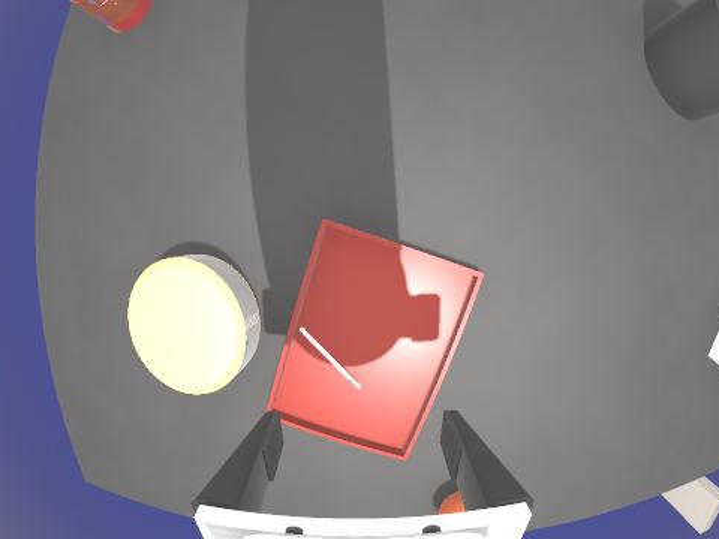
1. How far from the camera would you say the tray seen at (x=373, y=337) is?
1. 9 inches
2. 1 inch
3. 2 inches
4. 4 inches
1.
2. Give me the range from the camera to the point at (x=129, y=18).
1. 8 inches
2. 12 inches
1.
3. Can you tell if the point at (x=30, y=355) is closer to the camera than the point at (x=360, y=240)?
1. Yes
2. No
2.
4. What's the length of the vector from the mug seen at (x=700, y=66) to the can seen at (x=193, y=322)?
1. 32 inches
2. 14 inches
2.
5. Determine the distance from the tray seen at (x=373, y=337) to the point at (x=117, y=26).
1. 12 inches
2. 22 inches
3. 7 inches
1.
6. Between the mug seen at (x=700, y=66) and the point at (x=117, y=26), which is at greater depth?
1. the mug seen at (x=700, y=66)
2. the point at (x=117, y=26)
2.
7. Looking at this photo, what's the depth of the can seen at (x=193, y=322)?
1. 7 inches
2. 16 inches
1.
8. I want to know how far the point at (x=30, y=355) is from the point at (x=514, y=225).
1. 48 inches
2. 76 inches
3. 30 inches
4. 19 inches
2.
